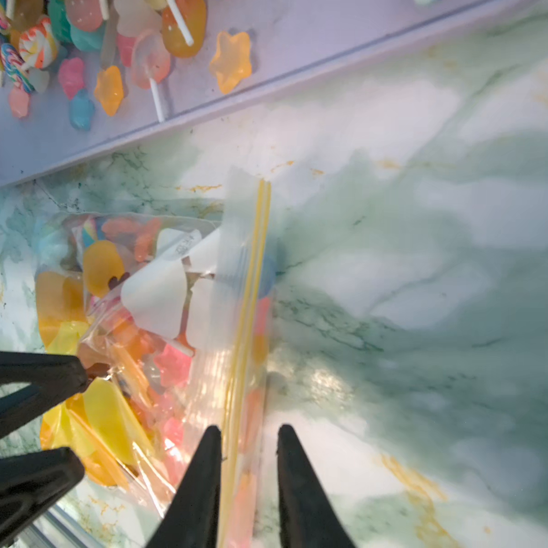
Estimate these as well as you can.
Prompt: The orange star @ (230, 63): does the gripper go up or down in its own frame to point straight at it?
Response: Up.

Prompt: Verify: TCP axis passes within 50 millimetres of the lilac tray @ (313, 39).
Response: Nope.

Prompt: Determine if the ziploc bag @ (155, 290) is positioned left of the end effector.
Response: Yep.

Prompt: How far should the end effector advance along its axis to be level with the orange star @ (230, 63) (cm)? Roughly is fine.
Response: About 8 centimetres.

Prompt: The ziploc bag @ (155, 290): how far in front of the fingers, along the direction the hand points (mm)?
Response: About 54 millimetres.

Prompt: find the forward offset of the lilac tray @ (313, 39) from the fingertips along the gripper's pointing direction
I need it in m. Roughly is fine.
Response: About 0.07 metres.

